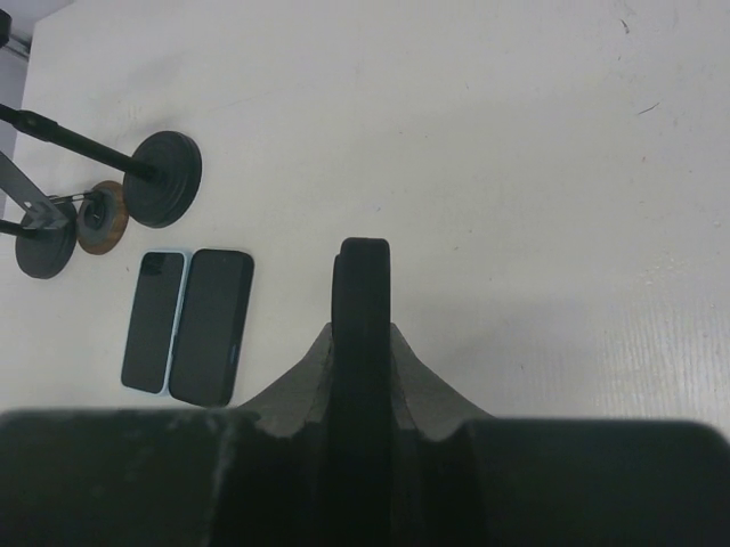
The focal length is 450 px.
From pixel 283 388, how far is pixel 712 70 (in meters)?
0.353

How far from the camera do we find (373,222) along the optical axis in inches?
14.94

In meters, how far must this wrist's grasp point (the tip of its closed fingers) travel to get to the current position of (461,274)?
0.204

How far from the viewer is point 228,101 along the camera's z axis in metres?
0.484

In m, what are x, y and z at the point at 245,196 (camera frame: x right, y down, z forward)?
(-0.122, -0.084, 0.449)

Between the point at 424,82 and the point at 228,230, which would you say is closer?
the point at 424,82

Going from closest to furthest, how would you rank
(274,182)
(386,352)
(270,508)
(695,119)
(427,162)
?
(270,508) < (386,352) < (695,119) < (427,162) < (274,182)

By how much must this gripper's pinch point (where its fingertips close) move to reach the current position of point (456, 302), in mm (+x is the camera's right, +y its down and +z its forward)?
(70, 0, 186)

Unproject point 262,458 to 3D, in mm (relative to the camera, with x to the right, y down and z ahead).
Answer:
(-10, 18, 45)

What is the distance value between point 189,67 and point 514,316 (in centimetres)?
46.9

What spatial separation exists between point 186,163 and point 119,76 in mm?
228

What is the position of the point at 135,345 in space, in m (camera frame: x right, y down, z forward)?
(-0.243, 0.070, 0.466)

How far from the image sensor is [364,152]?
1.298ft

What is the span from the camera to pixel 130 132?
553 millimetres

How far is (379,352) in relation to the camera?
0.361ft

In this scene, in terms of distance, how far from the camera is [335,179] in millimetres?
404

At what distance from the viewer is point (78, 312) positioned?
536mm

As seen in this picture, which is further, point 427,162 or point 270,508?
point 427,162

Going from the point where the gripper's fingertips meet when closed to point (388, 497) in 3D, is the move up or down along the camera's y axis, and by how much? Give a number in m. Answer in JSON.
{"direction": "down", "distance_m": 0.028}

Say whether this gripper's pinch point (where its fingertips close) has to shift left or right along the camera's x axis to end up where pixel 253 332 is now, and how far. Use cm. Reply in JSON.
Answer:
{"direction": "left", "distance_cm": 10.4}

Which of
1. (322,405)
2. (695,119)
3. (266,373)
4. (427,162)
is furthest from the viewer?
(266,373)

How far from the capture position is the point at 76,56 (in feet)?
2.107

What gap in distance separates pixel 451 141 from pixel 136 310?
1.199 ft

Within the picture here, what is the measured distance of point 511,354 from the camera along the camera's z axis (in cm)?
31.2

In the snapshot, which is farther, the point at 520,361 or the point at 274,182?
the point at 274,182

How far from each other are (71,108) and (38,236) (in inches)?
7.63

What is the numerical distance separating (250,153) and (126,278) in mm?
210
